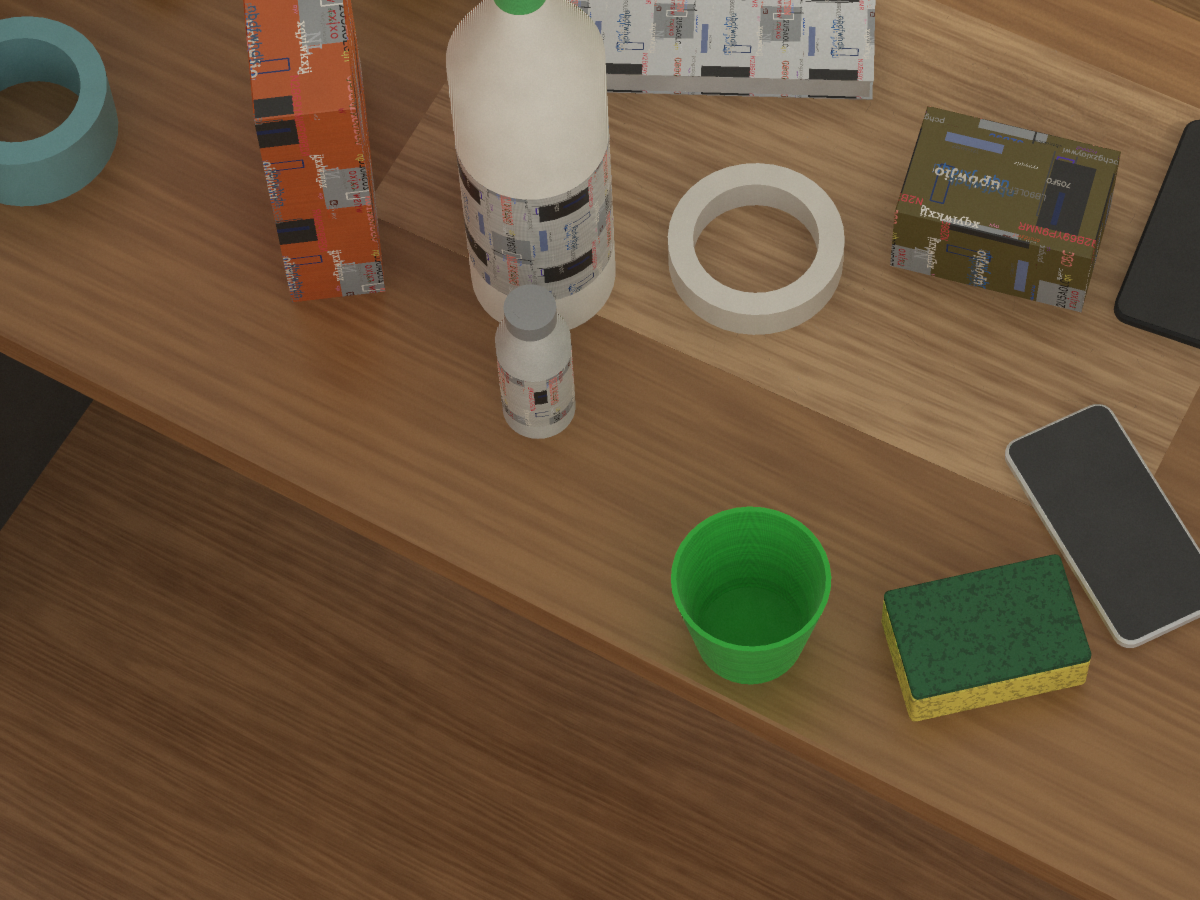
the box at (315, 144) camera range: 6.6 feet
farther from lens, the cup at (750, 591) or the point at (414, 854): the point at (414, 854)
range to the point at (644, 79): 7.3 feet
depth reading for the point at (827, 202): 7.1 feet
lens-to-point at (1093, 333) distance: 7.0 feet
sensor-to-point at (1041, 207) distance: 6.9 feet
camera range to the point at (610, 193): 6.8 feet
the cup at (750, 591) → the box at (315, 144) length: 1.2 feet
